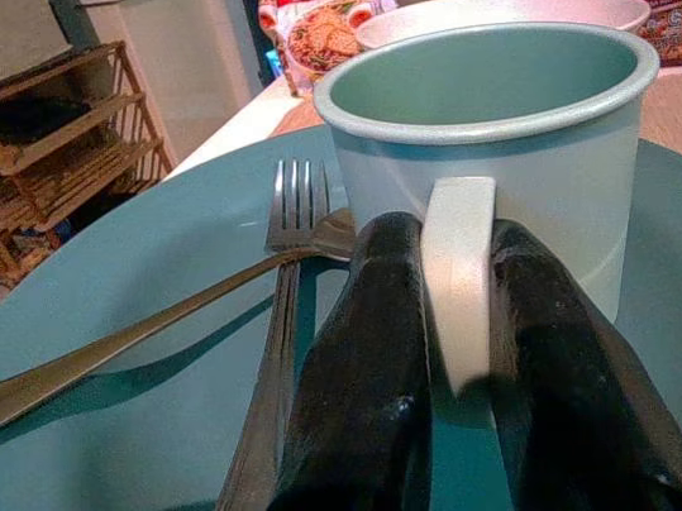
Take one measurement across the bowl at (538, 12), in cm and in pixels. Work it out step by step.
True span ≈ 15.9 cm
Endpoints: (362, 24), (649, 6)
Span in pixels = √((649 - 362)² + (24 - 6)²) = 288 px
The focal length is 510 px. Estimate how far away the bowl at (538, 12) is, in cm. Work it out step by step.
Distance = focal length · true span / span in pixels = 510 · 15.9 / 288 = 28.2 cm
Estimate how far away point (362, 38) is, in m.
0.286
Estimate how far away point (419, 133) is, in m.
0.100
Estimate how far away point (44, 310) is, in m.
0.162
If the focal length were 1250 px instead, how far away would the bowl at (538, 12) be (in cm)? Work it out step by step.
Distance = focal length · true span / span in pixels = 1250 · 15.9 / 288 = 69.0 cm
